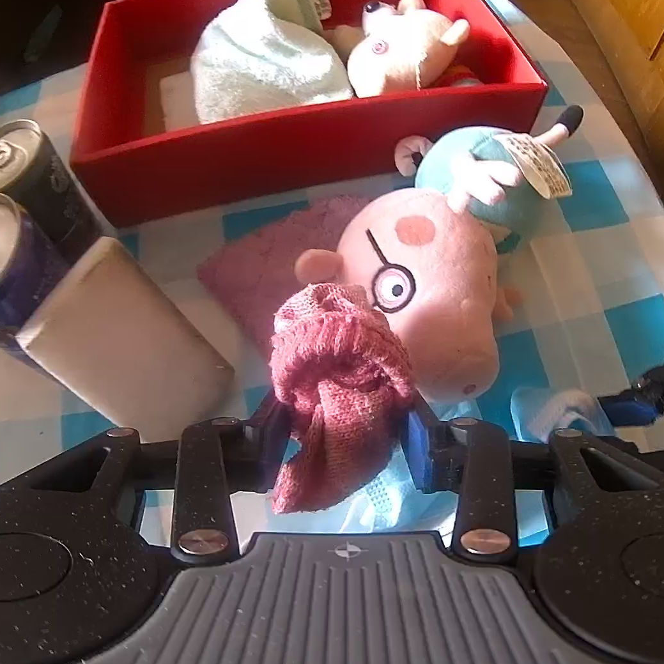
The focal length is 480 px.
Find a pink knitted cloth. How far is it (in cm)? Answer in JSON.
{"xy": [339, 365], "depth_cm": 12.3}
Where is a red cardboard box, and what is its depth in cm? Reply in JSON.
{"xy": [137, 171], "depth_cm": 24.2}
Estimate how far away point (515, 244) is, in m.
0.234
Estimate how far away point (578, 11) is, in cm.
87.0
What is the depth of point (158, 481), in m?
0.087
